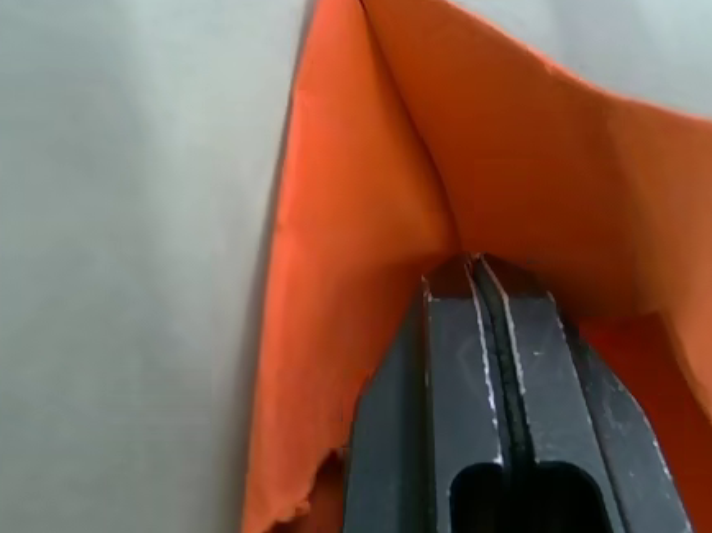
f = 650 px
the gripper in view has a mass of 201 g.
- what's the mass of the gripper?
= the gripper's mass is 201 g.
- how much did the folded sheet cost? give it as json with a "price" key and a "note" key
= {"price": null, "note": "can't tell the price from a photo"}
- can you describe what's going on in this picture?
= a dark gripper with its jaws close together reaches in from the bottom of the view, up against a creased orange sheet that looks like paper. the sheet has a ragged edge near the bottom and stands out from a plain, pale grey surface.
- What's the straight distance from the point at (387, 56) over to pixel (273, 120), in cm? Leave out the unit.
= 2.6
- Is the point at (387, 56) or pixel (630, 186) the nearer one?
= pixel (630, 186)
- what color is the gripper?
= dark grey, almost black
